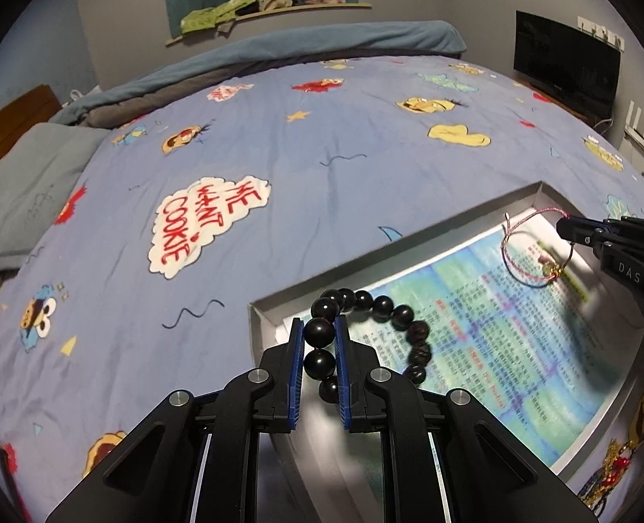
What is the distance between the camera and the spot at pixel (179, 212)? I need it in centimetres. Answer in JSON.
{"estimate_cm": 27.7}

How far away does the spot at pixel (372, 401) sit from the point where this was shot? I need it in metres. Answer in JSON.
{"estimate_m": 0.067}

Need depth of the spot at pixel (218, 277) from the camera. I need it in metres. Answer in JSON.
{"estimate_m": 0.211}

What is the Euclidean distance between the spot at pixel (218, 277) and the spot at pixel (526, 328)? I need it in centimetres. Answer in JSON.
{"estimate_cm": 24.9}

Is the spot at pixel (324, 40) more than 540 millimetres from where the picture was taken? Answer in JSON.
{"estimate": true}

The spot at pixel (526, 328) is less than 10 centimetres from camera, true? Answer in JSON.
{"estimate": false}

